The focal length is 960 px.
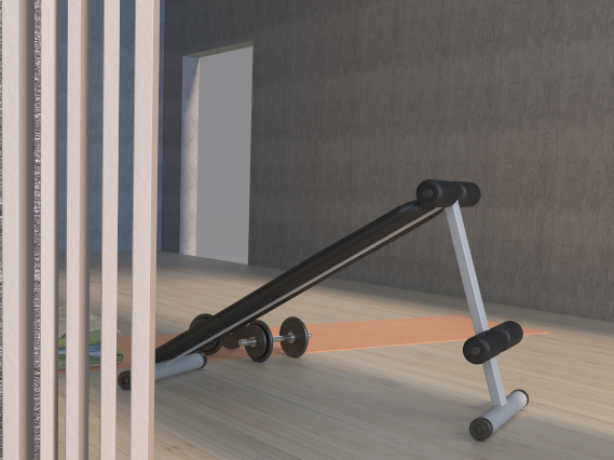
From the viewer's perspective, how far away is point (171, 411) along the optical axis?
9.78 feet

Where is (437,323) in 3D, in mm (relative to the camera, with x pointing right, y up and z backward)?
(712, -511, -5220)

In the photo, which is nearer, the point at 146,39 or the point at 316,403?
the point at 146,39

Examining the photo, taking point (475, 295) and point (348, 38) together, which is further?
point (348, 38)

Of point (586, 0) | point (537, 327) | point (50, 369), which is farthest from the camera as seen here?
point (586, 0)

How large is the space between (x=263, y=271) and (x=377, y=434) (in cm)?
546

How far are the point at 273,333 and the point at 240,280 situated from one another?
8.89 ft

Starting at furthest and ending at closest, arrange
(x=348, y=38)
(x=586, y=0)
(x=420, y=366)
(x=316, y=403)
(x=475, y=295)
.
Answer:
(x=348, y=38) → (x=586, y=0) → (x=420, y=366) → (x=316, y=403) → (x=475, y=295)

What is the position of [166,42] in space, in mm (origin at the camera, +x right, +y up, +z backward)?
(-1505, 2000, -10350)

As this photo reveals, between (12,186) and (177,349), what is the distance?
2544 millimetres

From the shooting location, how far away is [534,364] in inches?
159

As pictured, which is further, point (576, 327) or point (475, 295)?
point (576, 327)

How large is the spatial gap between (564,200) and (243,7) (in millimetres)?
4278

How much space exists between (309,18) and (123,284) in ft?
9.28

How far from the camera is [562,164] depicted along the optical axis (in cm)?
582

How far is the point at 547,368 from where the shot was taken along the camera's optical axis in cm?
395

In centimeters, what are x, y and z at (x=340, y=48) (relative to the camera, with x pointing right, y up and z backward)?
(26, 144, -771)

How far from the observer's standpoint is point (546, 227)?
5918 millimetres

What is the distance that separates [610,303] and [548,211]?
715mm

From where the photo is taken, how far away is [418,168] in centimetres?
692

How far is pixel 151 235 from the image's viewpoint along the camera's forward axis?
86cm

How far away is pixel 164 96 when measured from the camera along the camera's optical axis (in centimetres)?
1040

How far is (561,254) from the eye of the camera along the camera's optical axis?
582 centimetres
